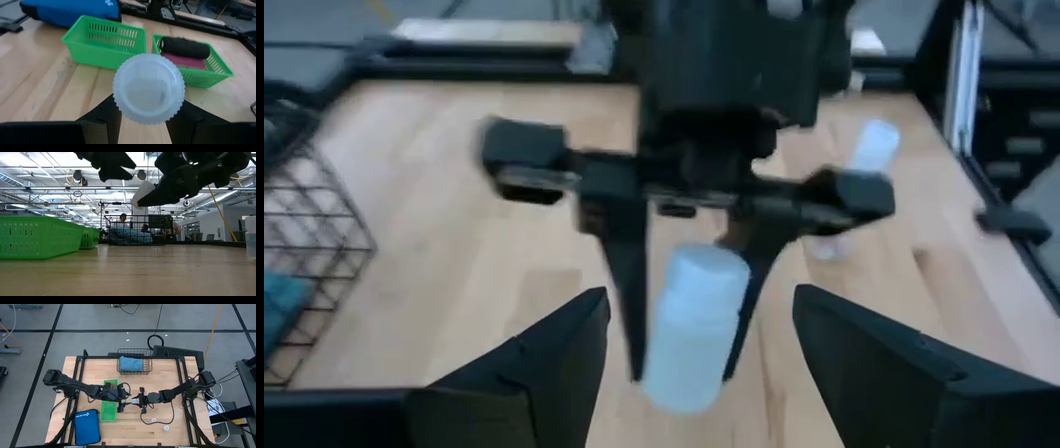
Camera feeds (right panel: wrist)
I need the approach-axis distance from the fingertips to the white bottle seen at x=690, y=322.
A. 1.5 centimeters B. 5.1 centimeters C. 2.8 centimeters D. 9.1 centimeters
C
